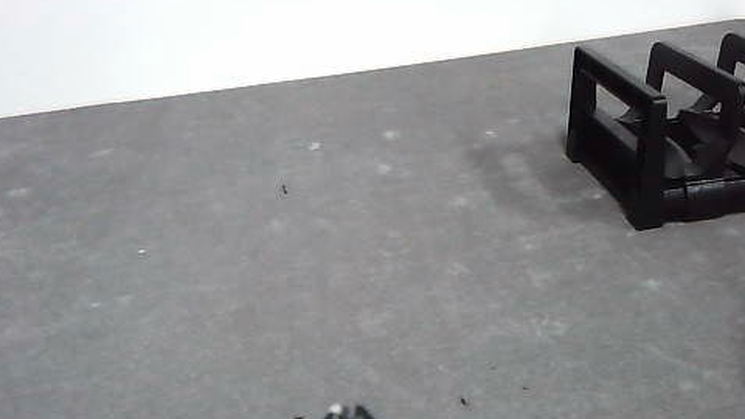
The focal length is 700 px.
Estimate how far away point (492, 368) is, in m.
0.331
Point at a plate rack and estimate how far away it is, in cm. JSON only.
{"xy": [685, 131], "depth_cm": 48.4}
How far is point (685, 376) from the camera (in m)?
0.314
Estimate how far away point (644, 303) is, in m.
0.362
